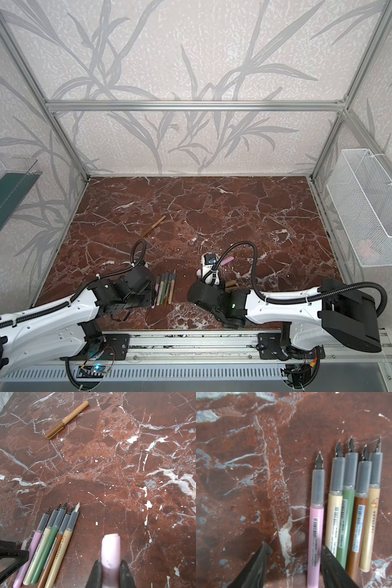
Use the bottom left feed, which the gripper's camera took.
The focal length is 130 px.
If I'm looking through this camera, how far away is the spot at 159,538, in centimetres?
15.9cm
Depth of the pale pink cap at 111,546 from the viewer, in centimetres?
8.3cm
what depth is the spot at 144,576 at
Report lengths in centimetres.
14.9cm
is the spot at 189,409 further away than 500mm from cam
nope
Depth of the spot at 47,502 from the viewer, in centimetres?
25.7cm
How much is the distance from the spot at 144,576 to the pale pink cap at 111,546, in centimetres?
10.3cm
